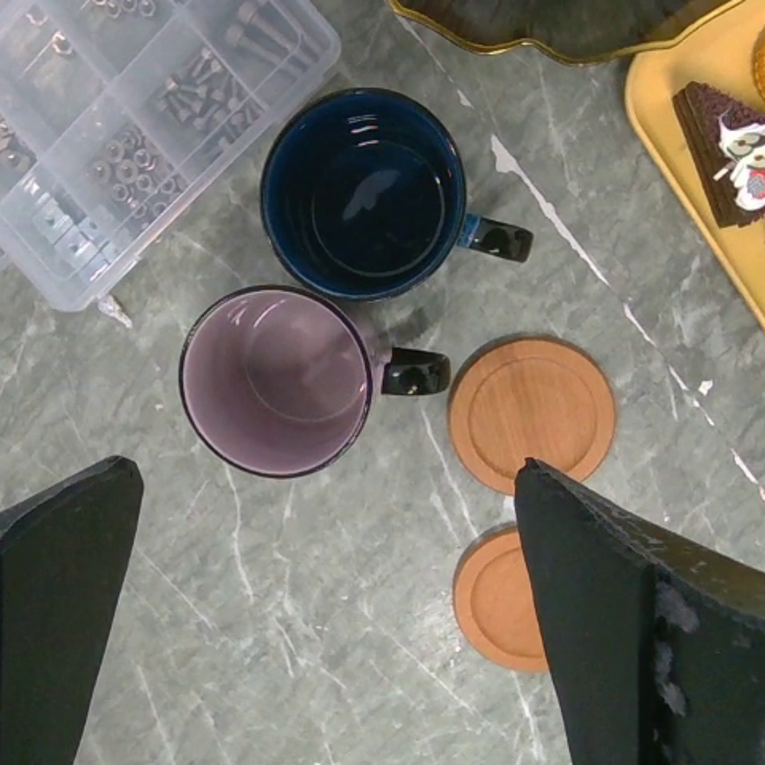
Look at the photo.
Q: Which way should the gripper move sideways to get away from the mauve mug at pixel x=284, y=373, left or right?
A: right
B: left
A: A: right
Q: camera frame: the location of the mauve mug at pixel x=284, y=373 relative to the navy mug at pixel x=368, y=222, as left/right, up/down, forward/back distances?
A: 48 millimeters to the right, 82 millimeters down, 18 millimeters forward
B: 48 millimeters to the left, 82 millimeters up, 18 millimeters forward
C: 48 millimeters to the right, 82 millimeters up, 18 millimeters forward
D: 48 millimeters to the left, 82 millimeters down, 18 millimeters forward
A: D: 48 millimeters to the left, 82 millimeters down, 18 millimeters forward
